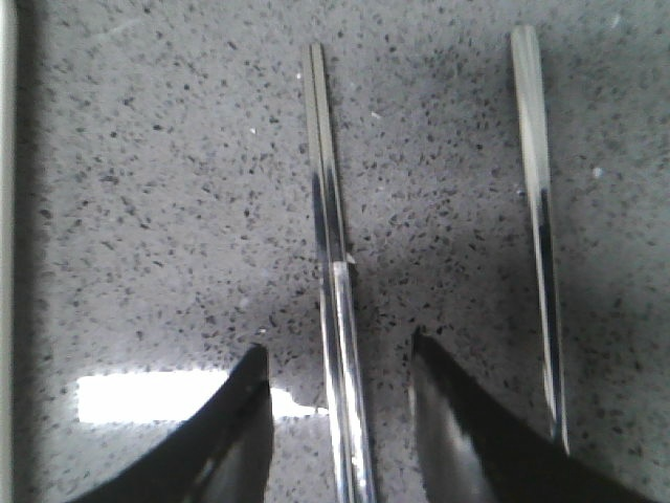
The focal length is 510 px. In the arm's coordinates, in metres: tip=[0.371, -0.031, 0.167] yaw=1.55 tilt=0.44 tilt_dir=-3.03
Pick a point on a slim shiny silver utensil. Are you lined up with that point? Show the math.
Slim shiny silver utensil: at (354, 482)
Going straight down, the gripper lands at: (353, 348)
Gap right in the picture ≈ -0.001 m
Gap up in the picture ≈ -0.043 m
Picture right, in the arm's axes = (cos(yaw), sin(yaw)) = (cos(1.55), sin(1.55)) = (0.021, 1.000)
Picture up, in the arm's axes = (-sin(yaw), cos(yaw)) = (-1.000, 0.021)
Move = gap right · picture right + gap up · picture up = -0.001 · (0.021, 1.000) + (-0.043) · (-1.000, 0.021) = (0.043, -0.002) m
New position = tip + move = (0.371, -0.031) + (0.043, -0.002) = (0.414, -0.033) m
Length of the move = √(0.043² + (-0.002)²) = 0.043 m
Lined up (within 0.02 m)? 0.043 ≥ 0.02, so no
